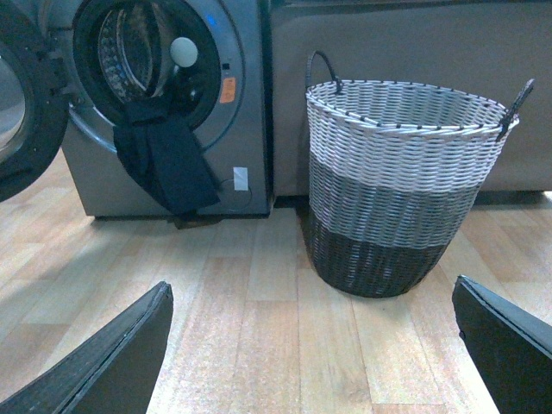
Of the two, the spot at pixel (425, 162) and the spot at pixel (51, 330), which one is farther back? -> the spot at pixel (51, 330)
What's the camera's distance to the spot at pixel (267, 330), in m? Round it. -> 0.76m
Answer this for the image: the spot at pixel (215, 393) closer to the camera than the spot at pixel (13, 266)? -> yes
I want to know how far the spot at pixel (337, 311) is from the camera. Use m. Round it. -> 0.80m
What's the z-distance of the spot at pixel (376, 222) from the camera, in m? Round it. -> 0.73m
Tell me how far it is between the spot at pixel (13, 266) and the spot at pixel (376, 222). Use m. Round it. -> 1.00m
